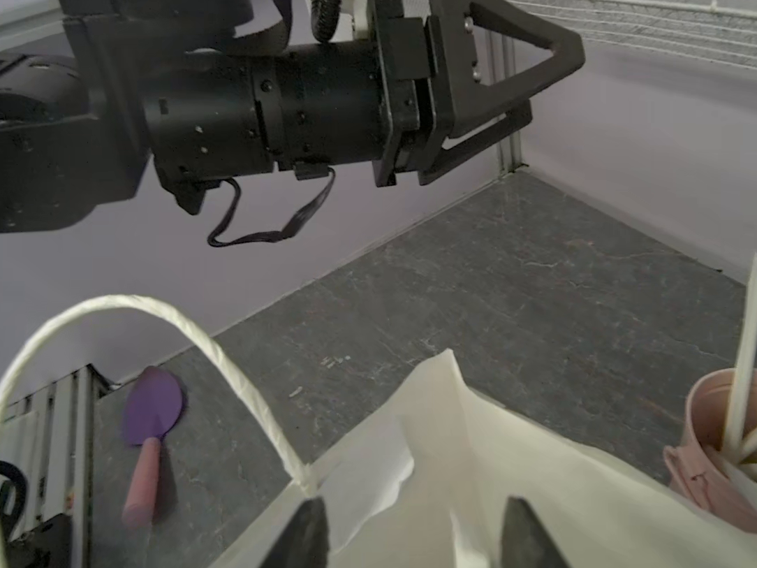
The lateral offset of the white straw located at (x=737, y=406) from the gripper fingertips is two hundred twenty-seven millimetres right.
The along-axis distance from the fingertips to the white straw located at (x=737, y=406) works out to one hundred eighty-two millimetres.
